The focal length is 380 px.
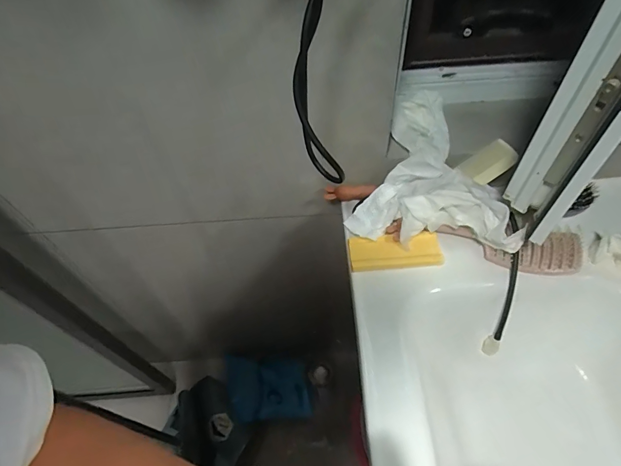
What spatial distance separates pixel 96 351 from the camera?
2.932ft

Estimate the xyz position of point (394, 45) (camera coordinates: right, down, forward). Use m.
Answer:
(0.102, -0.228, 0.460)

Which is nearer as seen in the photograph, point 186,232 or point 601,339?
point 601,339

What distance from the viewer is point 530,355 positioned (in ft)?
1.785

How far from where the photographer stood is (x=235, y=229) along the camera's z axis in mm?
736

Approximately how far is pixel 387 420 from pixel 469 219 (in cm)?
27.4

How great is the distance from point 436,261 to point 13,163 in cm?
64.4

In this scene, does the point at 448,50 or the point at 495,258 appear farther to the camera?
the point at 448,50

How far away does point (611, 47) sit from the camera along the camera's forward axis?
311 mm

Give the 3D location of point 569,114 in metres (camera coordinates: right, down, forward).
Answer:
(0.249, -0.114, 0.364)

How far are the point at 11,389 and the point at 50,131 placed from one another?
400mm

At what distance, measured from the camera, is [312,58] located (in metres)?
0.426

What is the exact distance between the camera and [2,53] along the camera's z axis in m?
0.420

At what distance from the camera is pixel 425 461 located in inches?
16.30

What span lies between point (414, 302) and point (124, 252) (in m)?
0.591

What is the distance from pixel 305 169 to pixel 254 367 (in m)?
0.752

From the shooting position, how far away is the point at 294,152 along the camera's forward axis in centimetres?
59.5

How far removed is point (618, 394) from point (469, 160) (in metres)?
0.365

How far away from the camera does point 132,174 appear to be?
61.4 cm

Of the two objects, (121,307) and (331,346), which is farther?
(331,346)

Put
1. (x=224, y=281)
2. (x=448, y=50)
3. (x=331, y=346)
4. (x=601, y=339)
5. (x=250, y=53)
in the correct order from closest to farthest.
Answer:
1. (x=250, y=53)
2. (x=601, y=339)
3. (x=448, y=50)
4. (x=224, y=281)
5. (x=331, y=346)

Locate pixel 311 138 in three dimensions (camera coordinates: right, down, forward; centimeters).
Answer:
(0.1, -9.7, 38.8)

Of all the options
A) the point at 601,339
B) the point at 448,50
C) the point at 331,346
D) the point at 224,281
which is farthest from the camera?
the point at 331,346
